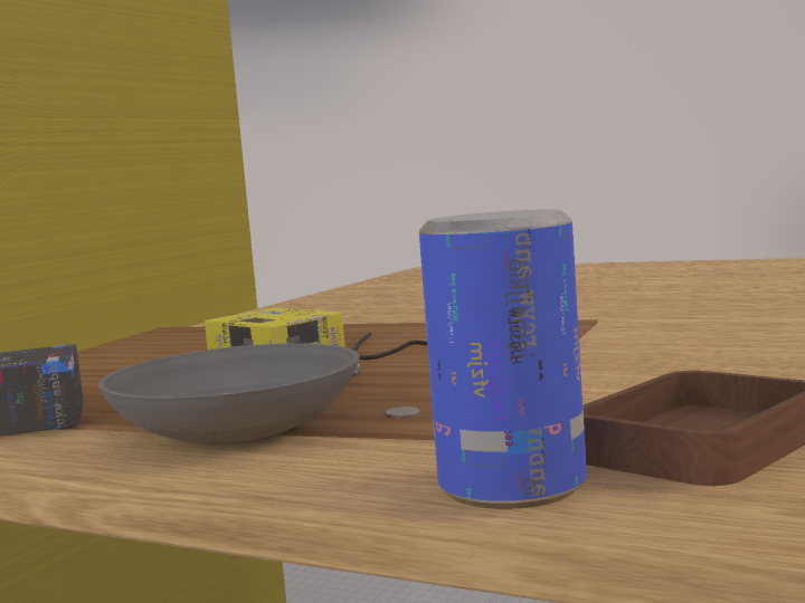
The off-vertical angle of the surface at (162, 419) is 37°.
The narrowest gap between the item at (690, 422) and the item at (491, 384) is 1.2 cm.
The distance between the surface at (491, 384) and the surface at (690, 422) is 15.4 cm.
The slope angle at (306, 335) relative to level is 90°.
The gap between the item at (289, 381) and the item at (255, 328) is 11.9 cm.
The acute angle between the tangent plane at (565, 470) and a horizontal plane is 90°.
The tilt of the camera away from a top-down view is 83°.
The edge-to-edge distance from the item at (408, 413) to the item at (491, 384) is 10.5 cm.
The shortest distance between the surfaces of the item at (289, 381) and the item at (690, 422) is 13.1 cm.
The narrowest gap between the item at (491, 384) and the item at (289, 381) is 9.1 cm.
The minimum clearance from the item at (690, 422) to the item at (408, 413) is 11.9 cm.
